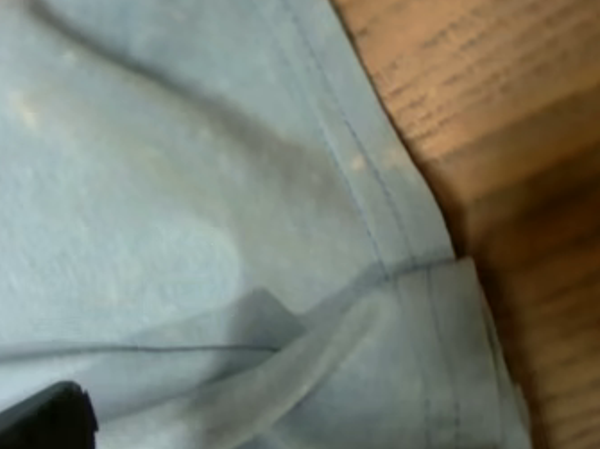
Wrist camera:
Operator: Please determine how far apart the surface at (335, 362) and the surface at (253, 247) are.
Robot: approx 3.5 centimeters
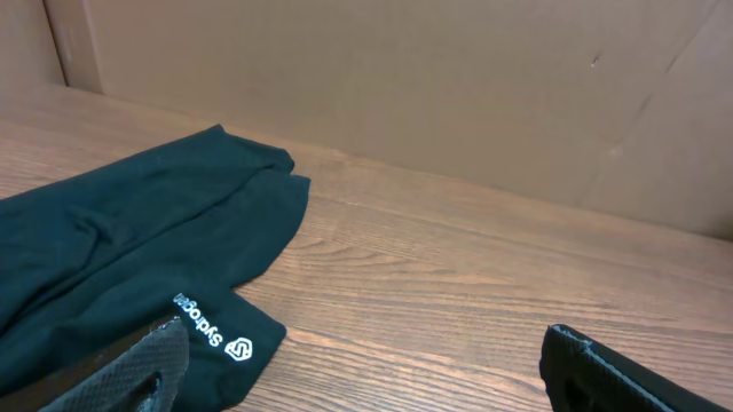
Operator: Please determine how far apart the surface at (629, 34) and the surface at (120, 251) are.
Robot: approx 63.1 centimeters
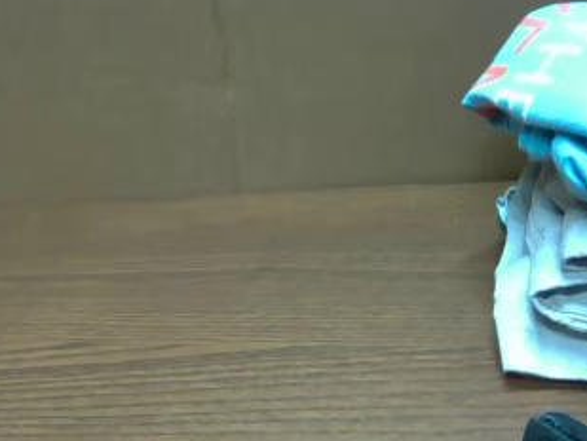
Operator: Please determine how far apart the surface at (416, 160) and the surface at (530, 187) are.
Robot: approx 16.4 centimeters
